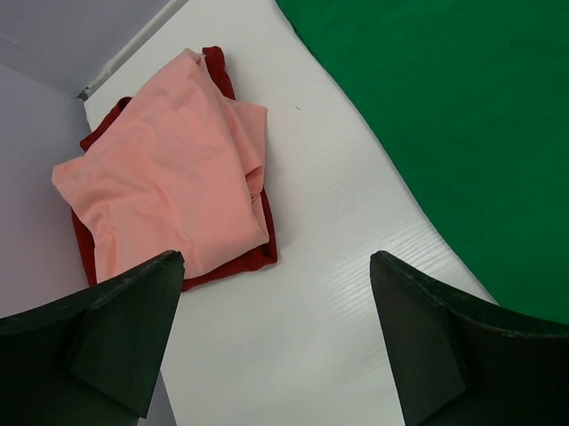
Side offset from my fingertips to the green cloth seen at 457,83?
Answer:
Right by 6.0in.
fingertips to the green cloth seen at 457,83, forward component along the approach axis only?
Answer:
7.6in.
